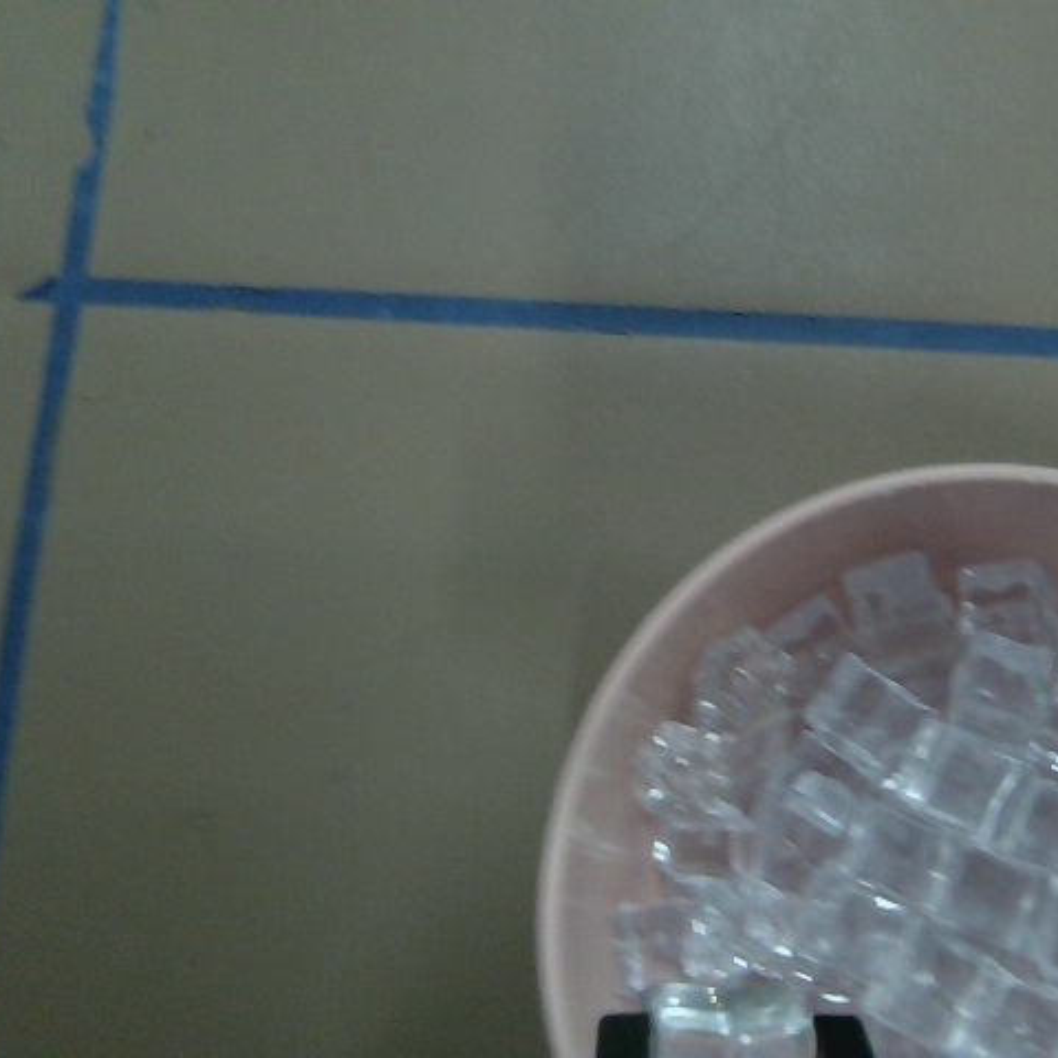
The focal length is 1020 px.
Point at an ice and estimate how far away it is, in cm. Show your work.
Position in the image: (697, 1019)
Opposite edges: (651, 1020), (810, 1020)
Size in pixels = 810 - 651 = 159 px
True size ≈ 2.7 cm
Distance from the camera = focal length * true size / size in pixels = 1020 * 2.7 / 159 = 17.3 cm
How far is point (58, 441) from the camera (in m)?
0.350
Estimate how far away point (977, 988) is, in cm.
25.2
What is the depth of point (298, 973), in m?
0.319
